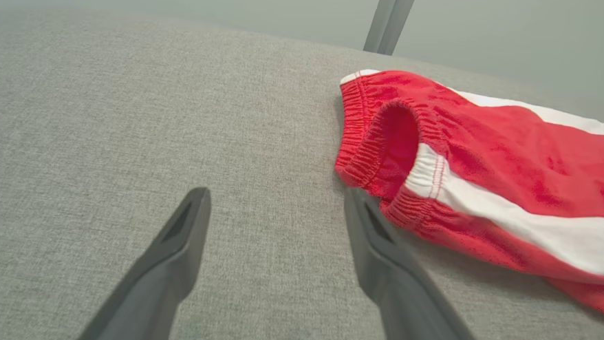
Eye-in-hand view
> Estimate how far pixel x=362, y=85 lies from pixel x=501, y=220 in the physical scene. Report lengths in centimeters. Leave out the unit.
12.7
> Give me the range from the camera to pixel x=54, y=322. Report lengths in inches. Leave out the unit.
4.7
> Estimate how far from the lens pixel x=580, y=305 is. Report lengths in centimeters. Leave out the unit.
18.6
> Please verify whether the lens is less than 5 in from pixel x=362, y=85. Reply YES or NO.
NO
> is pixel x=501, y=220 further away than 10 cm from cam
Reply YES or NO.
YES
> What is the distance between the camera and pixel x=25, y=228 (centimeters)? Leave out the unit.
14.1
